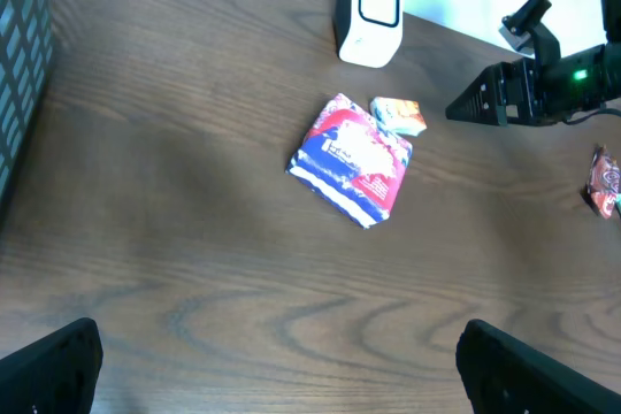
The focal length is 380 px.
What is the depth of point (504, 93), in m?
0.411
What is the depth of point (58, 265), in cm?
34.9
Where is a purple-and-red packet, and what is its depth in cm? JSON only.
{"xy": [351, 159], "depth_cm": 44.8}
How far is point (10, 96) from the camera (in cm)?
29.3
